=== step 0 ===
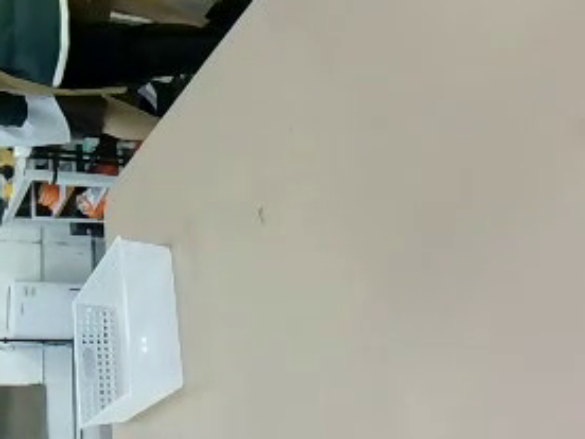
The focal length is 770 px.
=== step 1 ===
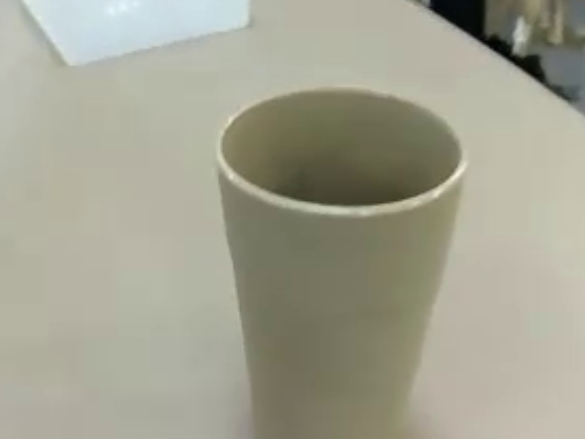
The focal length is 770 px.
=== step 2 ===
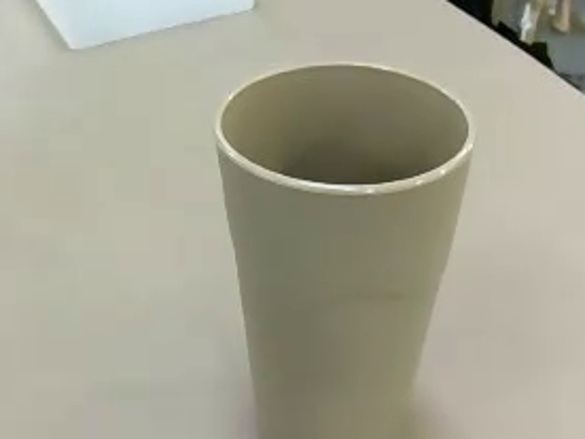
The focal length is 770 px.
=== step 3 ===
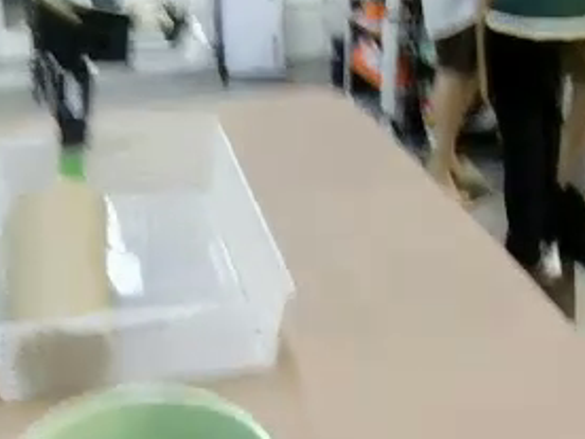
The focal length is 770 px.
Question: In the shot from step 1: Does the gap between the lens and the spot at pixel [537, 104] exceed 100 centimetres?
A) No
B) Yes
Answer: A

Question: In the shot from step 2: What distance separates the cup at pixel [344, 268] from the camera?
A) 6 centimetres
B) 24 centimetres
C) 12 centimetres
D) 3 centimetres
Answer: B

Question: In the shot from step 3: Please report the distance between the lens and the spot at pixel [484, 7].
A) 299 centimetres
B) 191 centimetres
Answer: B

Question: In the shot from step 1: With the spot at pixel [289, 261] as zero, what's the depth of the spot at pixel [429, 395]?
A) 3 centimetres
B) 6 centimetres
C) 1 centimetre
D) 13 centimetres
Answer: D

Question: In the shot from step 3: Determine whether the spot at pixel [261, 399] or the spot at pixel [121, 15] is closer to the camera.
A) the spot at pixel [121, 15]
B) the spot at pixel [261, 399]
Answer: B

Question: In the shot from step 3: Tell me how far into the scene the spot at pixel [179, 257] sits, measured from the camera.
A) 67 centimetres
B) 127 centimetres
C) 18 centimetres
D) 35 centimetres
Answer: A

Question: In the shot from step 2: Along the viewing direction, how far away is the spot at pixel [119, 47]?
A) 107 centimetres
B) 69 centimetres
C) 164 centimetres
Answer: B

